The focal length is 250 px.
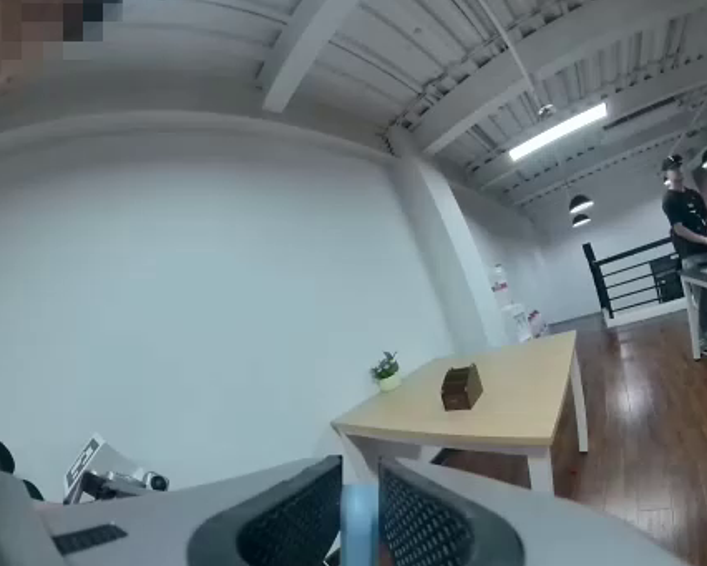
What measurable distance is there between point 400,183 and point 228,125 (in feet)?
4.888

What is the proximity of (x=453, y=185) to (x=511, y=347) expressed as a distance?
98.01 inches

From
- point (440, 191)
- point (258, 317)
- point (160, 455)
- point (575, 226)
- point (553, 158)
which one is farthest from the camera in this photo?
point (575, 226)

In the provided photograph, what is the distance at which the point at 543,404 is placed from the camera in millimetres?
540

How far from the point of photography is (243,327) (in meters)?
1.082

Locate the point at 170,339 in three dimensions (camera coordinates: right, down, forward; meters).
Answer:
(-0.756, 0.201, 0.889)

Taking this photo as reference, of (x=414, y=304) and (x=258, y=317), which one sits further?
(x=414, y=304)

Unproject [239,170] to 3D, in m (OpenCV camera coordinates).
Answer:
(-0.651, -0.668, 1.380)

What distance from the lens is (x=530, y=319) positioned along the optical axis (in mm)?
2914

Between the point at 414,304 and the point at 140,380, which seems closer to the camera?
the point at 140,380

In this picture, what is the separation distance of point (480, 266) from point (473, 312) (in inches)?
21.15

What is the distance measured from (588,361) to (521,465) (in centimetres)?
173.3

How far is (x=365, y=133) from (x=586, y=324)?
4.066 meters

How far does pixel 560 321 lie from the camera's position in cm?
422.4

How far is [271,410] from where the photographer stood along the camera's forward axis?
1.001 meters

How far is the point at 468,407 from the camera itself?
2.314ft

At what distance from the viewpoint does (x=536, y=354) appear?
3.070 feet

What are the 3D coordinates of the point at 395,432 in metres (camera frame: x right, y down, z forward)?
(0.149, 0.528, 0.779)

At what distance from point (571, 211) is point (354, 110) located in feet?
13.548

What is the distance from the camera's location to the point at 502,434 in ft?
1.633

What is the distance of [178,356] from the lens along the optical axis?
0.882 meters

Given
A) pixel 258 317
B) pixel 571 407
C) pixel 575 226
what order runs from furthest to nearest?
pixel 575 226
pixel 571 407
pixel 258 317
